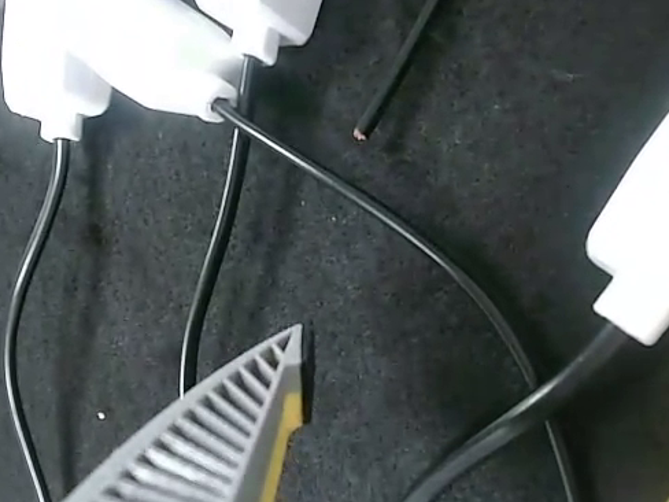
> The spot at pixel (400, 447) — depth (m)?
The camera is 0.142 m from the spot at pixel (400, 447).
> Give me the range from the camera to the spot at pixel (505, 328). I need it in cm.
About 13.1 cm from the camera.
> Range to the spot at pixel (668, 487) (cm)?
11.9 cm, roughly.
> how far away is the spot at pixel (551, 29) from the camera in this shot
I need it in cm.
Approximately 13.4 cm.
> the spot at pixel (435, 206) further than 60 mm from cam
Yes
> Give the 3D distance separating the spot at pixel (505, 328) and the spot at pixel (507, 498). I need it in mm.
Approximately 35 mm.
